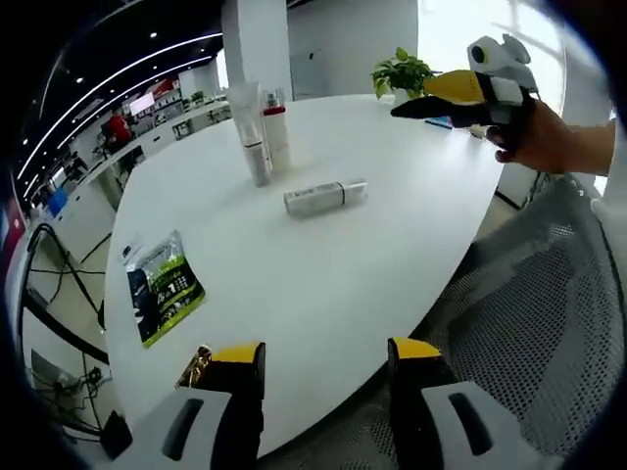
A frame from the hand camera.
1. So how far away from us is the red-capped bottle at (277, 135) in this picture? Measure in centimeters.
around 31.9 cm
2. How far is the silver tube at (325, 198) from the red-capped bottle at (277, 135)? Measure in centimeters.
around 15.9 cm
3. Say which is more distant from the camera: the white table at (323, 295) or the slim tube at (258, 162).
the slim tube
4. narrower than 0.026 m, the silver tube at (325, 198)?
no
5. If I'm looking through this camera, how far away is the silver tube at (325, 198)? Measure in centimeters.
around 27.8 cm
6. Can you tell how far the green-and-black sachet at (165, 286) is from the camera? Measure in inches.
around 8.1 in
